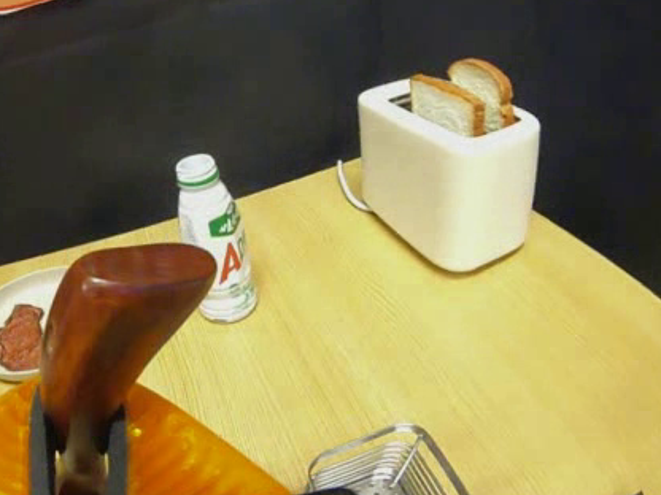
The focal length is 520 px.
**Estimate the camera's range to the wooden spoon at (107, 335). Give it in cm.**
approx. 8.3 cm

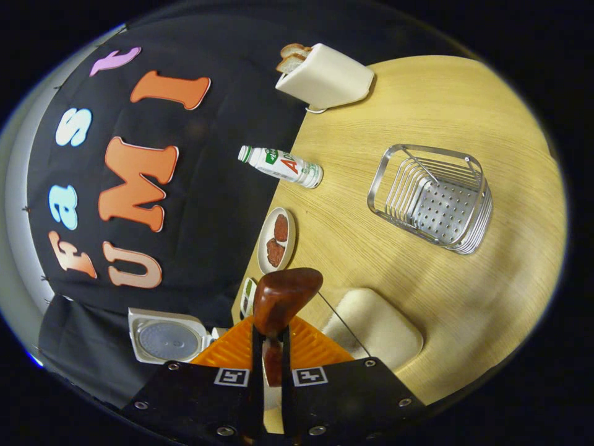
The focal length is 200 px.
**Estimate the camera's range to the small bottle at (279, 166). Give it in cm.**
approx. 39.4 cm

